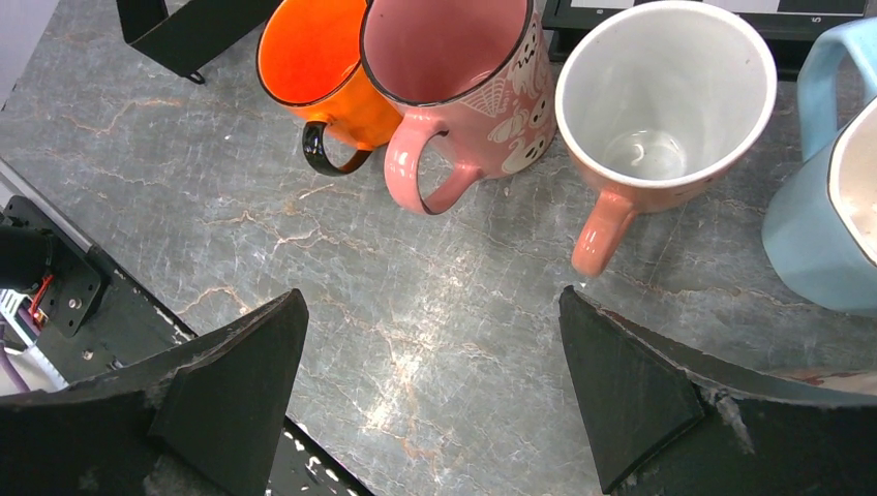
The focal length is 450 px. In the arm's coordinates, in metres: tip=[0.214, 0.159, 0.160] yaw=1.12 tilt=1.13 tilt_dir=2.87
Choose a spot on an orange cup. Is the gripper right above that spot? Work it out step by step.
Orange cup: pixel (311, 74)
Spot straight below the gripper: (516, 320)
Offset right in the image ≈ -0.132 m
Offset up in the image ≈ 0.176 m
Image right, in the arm's axes = (cos(yaw), sin(yaw)) = (cos(1.12), sin(1.12)) = (0.436, 0.900)
Image up, in the arm's axes = (-sin(yaw), cos(yaw)) = (-0.900, 0.436)
Move = offset right · image right + offset up · image up = -0.132 · (0.436, 0.900) + 0.176 · (-0.900, 0.436) = (-0.216, -0.042) m
Goal = tip + move = (0.214, 0.159) + (-0.216, -0.042) = (-0.002, 0.117) m
Length of the move = √((-0.216)² + (-0.042)²) = 0.220 m
Lined up (within 0.02 m)? 0.220 ≥ 0.02, so no
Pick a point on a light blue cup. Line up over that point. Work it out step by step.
Light blue cup: pixel (823, 268)
Spot straight below the gripper: (516, 320)
Offset right in the image ≈ 0.134 m
Offset up in the image ≈ 0.013 m
Image right, in the arm's axes = (cos(yaw), sin(yaw)) = (cos(1.12), sin(1.12)) = (0.436, 0.900)
Image up, in the arm's axes = (-sin(yaw), cos(yaw)) = (-0.900, 0.436)
Move = offset right · image right + offset up · image up = 0.134 · (0.436, 0.900) + 0.013 · (-0.900, 0.436) = (0.047, 0.126) m
Goal = tip + move = (0.214, 0.159) + (0.047, 0.126) = (0.261, 0.285) m
Length of the move = √(0.047² + 0.126²) = 0.134 m
Lined up before moving (within 0.02 m)? 0.134 ≥ 0.02, so no
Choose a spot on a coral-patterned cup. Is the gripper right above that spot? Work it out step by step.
Coral-patterned cup: pixel (452, 52)
Spot straight below the gripper: (516, 320)
Offset right in the image ≈ -0.021 m
Offset up in the image ≈ 0.161 m
Image right, in the arm's axes = (cos(yaw), sin(yaw)) = (cos(1.12), sin(1.12)) = (0.436, 0.900)
Image up, in the arm's axes = (-sin(yaw), cos(yaw)) = (-0.900, 0.436)
Move = offset right · image right + offset up · image up = -0.021 · (0.436, 0.900) + 0.161 · (-0.900, 0.436) = (-0.154, 0.051) m
Goal = tip + move = (0.214, 0.159) + (-0.154, 0.051) = (0.060, 0.210) m
Length of the move = √((-0.154)² + 0.051²) = 0.162 m
Lined up (within 0.02 m)? 0.162 ≥ 0.02, so no
